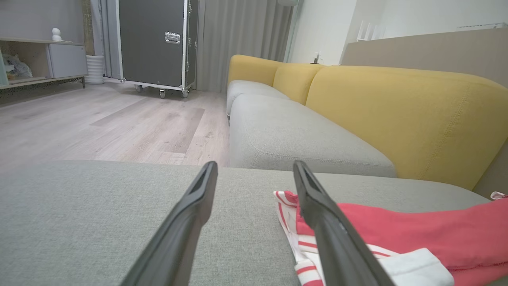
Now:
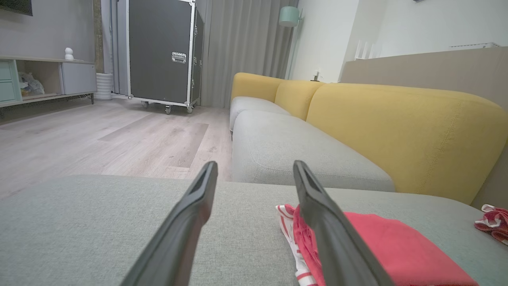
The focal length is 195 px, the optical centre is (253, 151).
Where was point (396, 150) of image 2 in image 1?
[399, 135]
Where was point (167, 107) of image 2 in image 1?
[162, 91]
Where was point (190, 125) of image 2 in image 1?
[186, 110]
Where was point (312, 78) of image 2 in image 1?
[312, 61]
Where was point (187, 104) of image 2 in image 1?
[182, 88]
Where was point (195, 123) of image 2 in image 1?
[190, 108]
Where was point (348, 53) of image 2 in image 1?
[350, 34]
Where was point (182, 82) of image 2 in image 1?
[177, 64]
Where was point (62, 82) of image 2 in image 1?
[51, 64]
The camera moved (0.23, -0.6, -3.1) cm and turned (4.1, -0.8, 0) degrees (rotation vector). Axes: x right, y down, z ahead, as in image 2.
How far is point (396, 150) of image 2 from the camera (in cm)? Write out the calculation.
Same point in image 1: (399, 135)
Lens distortion: small
Without the rotation = (399, 135) rotated by (-4.1, 0.8, 0) degrees = (403, 149)
Disparity in x = 403 − 396 = 7 px, too small to triangulate
Depth ≈ 75.9 cm
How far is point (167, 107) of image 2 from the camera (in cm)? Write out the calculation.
Same point in image 1: (162, 91)
Lens distortion: small
Without the rotation = (162, 91) rotated by (-4.1, 0.8, 0) degrees = (167, 106)
Disparity in y = 106 − 107 = -1 px, too small to triangulate
Depth ≈ 241.3 cm
